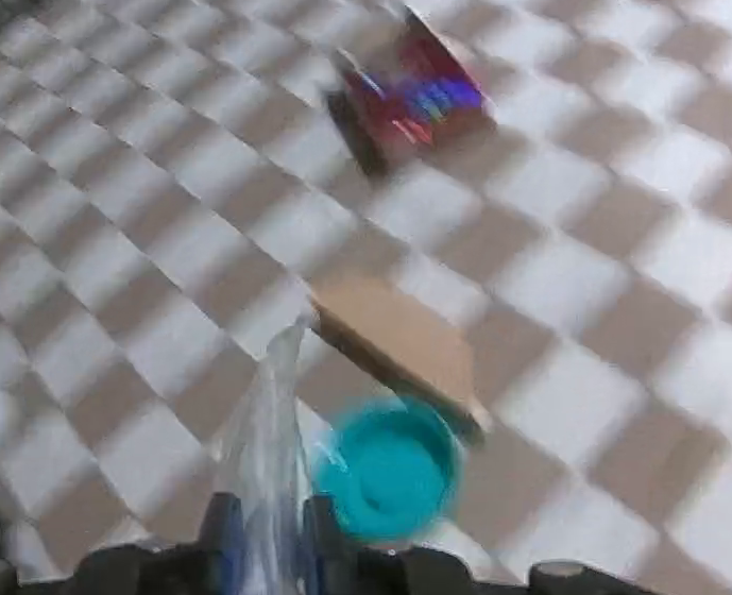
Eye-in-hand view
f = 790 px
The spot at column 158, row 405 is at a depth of 32.3 centimetres.
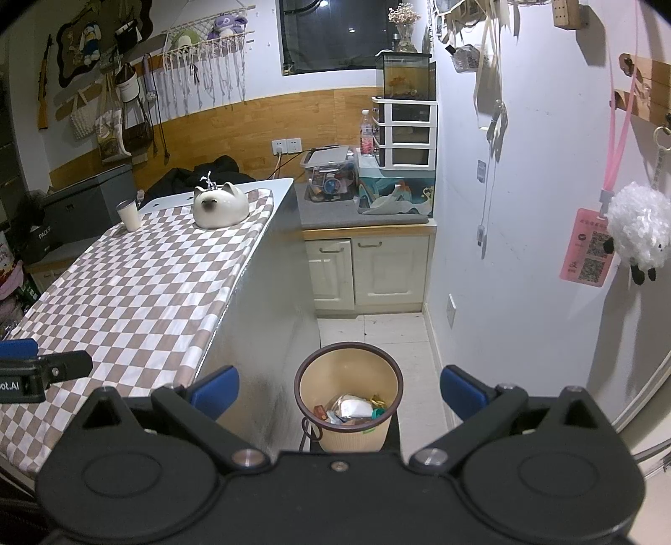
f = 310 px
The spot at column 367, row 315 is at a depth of 158.5 centimetres.
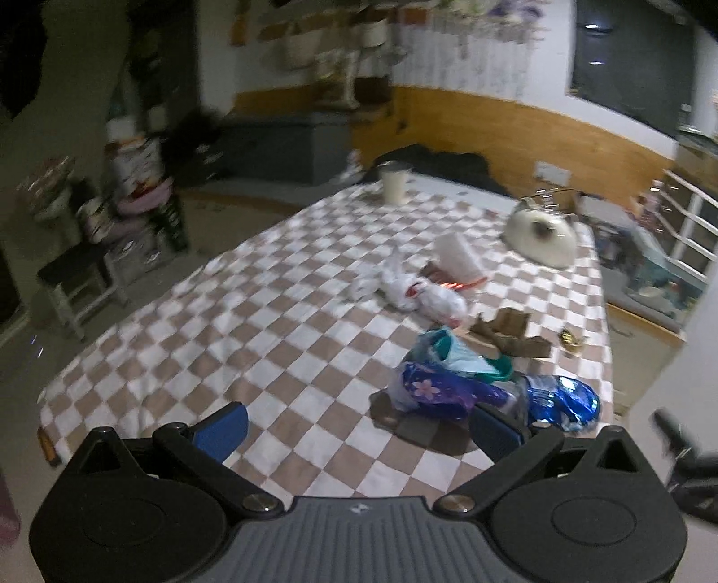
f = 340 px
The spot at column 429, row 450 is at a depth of 32.1 centimetres.
